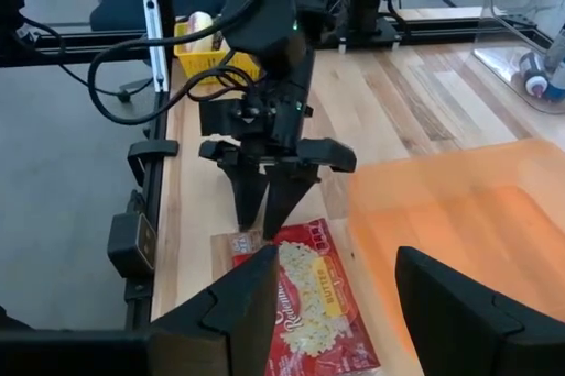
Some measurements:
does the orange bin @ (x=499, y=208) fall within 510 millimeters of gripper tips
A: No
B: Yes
B

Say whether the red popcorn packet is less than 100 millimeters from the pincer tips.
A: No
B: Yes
A

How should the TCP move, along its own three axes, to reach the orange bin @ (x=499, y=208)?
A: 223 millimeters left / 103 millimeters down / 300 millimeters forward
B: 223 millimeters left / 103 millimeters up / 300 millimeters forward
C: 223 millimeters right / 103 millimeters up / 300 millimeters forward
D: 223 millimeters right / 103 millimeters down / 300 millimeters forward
D

